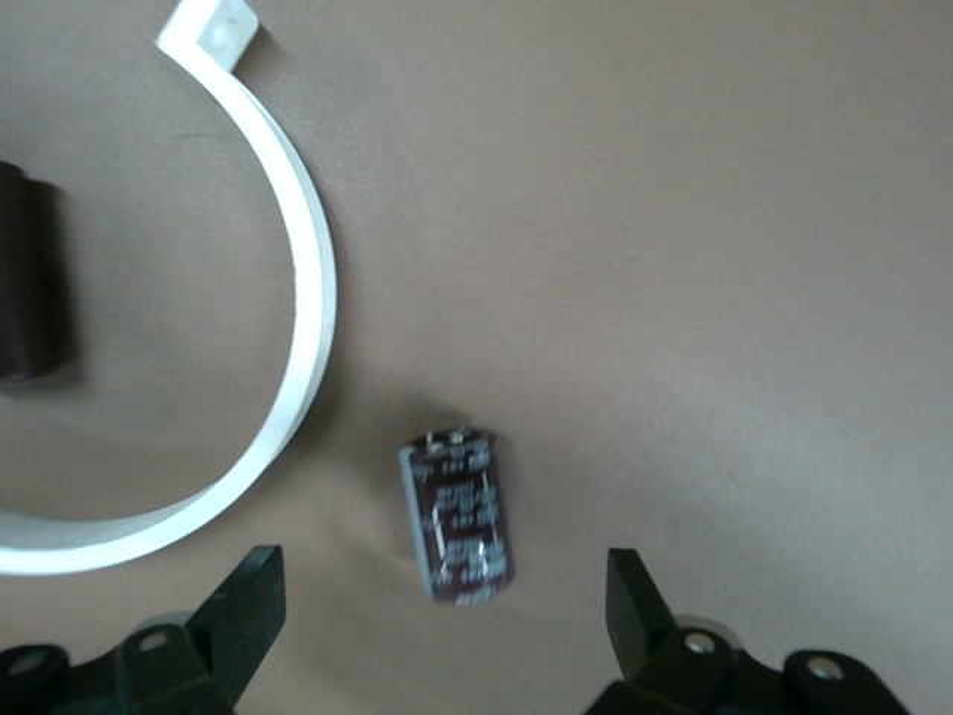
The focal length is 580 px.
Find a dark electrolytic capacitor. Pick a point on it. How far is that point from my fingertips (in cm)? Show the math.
Where the fingertips would meet: at (445, 582), depth ≈ 16.4 cm
Dark electrolytic capacitor: at (459, 514), depth ≈ 16.9 cm
Forward = object depth - fingertip depth = 16.9 - 16.4 = 0.5 cm
Right of the fingertips ≈ 0.4 cm
Down from the fingertips ≈ -1.8 cm
Total distance = √(forward² + right² + down²) = √(0.5² + 0.4² + (-1.8)²) = 1.9 cm
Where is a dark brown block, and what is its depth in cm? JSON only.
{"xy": [30, 285], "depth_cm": 17.0}
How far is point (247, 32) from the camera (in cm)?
16.7
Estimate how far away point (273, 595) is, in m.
0.145
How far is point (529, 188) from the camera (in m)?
0.187
